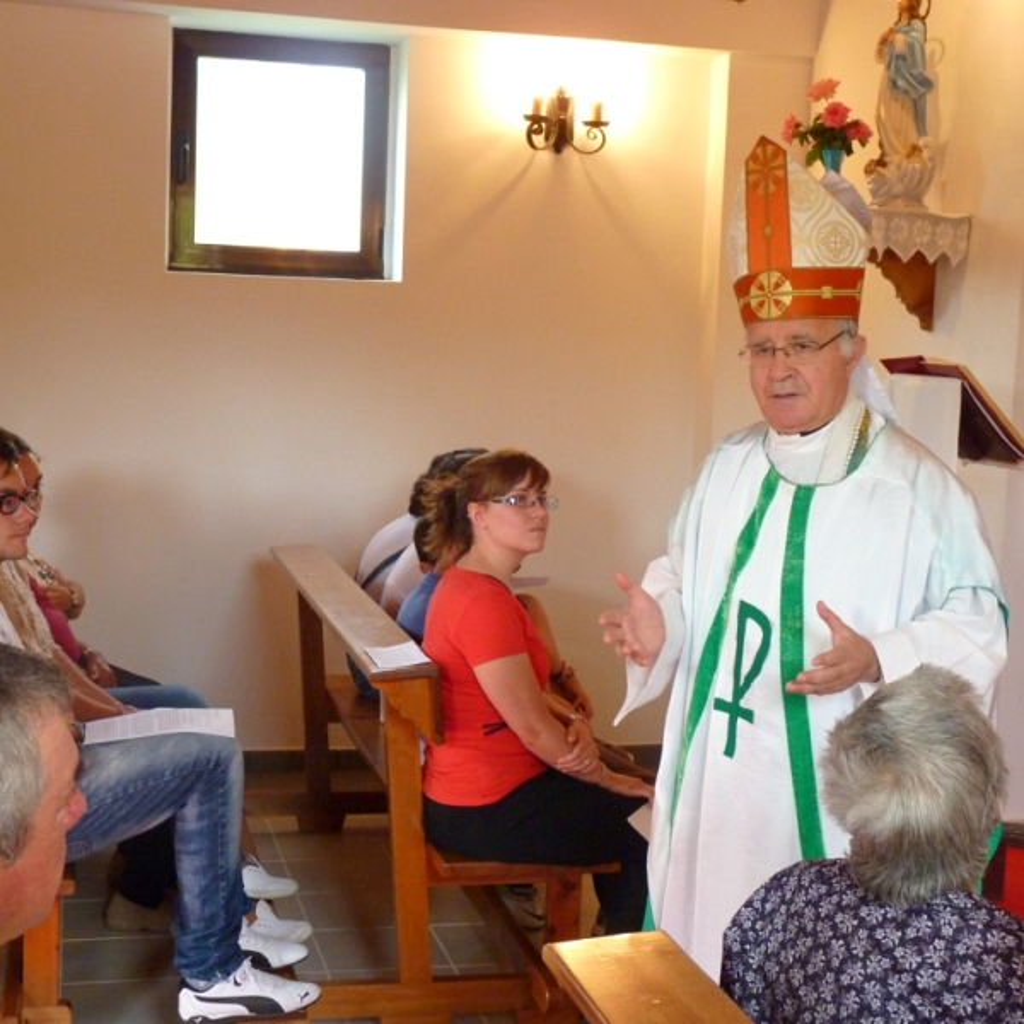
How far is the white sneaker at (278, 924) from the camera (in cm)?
350.8
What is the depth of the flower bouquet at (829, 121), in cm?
401.6
